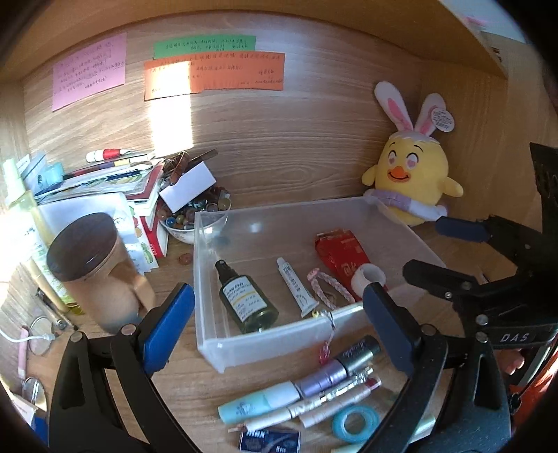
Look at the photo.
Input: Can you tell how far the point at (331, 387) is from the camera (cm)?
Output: 14.8 centimetres.
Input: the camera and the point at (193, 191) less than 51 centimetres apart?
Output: Yes.
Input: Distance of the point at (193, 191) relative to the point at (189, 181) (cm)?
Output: 1.3 centimetres.
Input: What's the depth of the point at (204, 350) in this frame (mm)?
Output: 119 millimetres.
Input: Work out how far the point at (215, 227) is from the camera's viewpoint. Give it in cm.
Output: 25.6 centimetres.
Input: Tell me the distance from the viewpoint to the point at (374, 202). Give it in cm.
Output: 30.2 centimetres.
